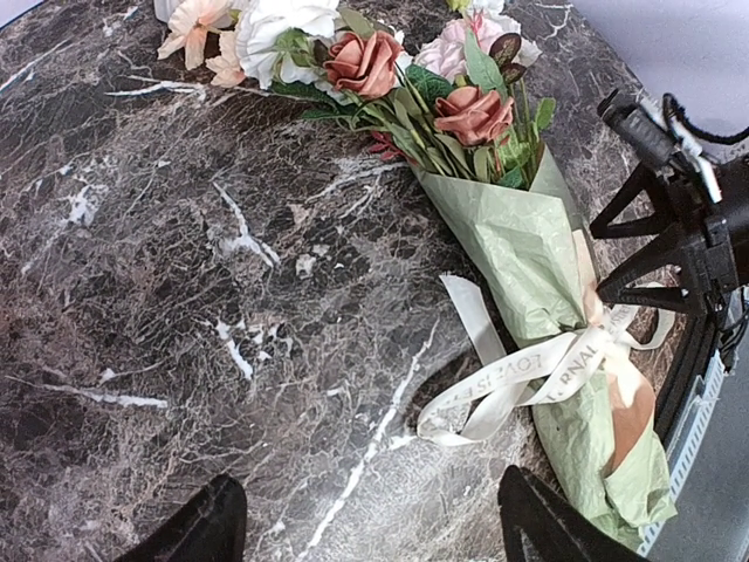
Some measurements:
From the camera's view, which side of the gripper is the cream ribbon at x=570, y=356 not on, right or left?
left
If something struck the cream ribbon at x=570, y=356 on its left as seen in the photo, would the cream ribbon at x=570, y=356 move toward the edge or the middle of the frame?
the edge
